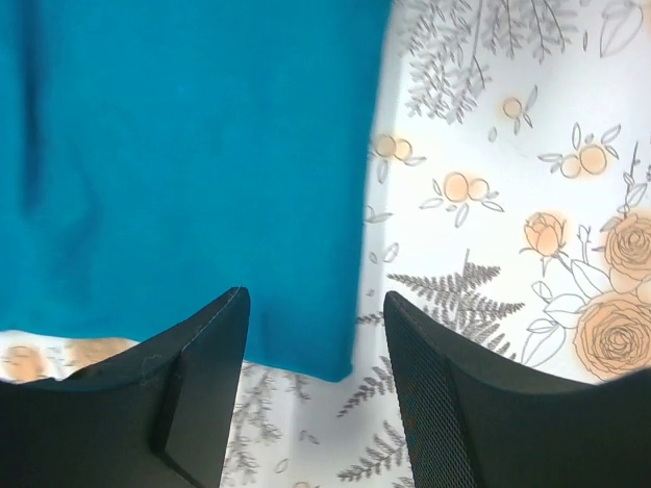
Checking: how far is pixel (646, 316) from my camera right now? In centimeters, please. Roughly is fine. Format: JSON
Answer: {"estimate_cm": 18}
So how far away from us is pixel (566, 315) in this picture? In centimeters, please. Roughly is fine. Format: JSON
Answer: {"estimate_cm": 18}
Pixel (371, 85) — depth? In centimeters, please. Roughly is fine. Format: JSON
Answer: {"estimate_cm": 17}
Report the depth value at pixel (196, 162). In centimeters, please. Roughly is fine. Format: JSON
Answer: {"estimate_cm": 17}
